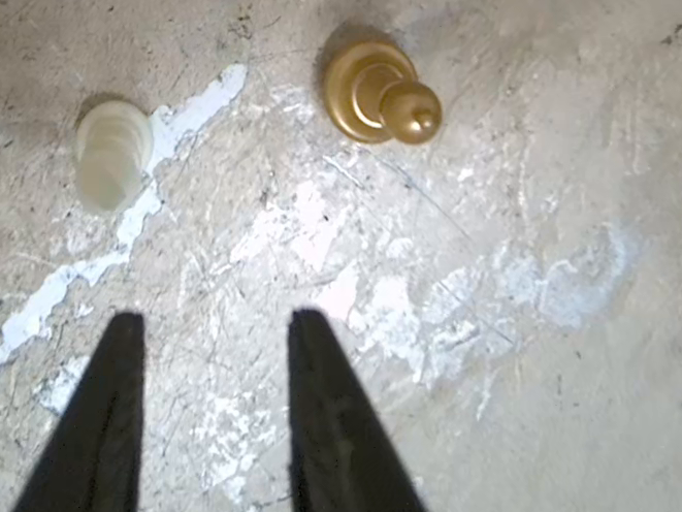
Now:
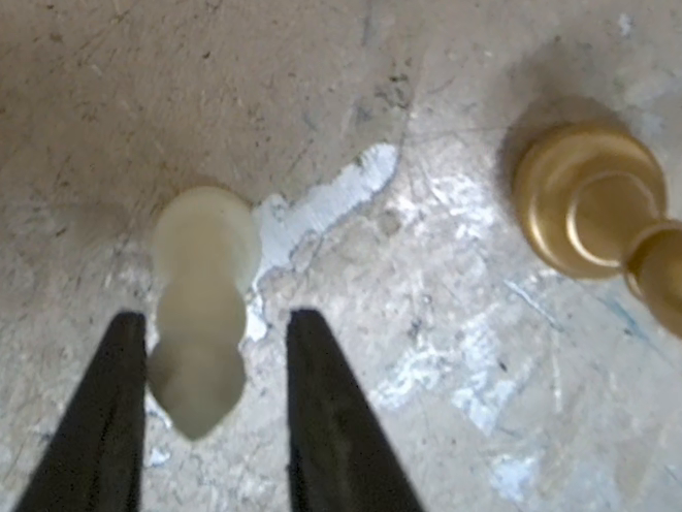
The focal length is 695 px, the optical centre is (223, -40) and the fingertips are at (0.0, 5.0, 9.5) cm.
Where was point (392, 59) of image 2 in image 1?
[239, 5]
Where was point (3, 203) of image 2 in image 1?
out of view
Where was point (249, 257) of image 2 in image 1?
[146, 152]
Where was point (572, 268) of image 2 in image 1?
[366, 143]
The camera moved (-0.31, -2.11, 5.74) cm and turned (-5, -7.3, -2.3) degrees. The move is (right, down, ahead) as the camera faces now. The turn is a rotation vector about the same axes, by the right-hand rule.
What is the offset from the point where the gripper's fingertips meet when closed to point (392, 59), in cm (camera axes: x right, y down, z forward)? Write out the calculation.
Same point in image 1: (239, 5)
Lens distortion: small
Without the rotation = (239, 5) rotated by (5, 7.3, 2.3) degrees = (328, -53)
Shift in y = -53 - 59 = -112 px
Pixels from centre = -53 - (-40) = -13 px
Depth = (focal length * move down - pixels from centre * move ahead) / shift = (695 * (-2.11) - (-13) * 5.74) / (-112) = (-1466.45 - (-74.62)) / (-112) = -1391.83 / (-112) = 12.4 cm
Right of the camera = (x - centre x) * depth / focal length = (392 - 223) * 12.4 / 695 = 3.0 cm
Down from the camera = (y - centre y) * depth / focal length = (59 - (-40)) * 12.4 / 695 = 1.8 cm
From the fingertips = (right, down, depth) - fingertips = (3.0, 1.8, 12.4) - (0.0, 5.0, 9.5) = (3.0, -3.2, 2.9) cm
Would closing now pinch that exact spot? no
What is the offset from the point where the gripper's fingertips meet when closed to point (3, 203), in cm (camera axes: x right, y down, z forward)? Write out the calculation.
Same point in image 1: out of view, so can't triangulate
Depth by eye ~ 12.9 cm
Right of the camera ~ -4.1 cm
Down from the camera ~ 4.2 cm
From the fingertips = (right, down, depth) - fingertips = (-4.1, 4.2, 12.9) - (0.0, 5.0, 9.5) = (-4.1, -0.8, 3.4) cm
Would closing now pinch that exact spot? no
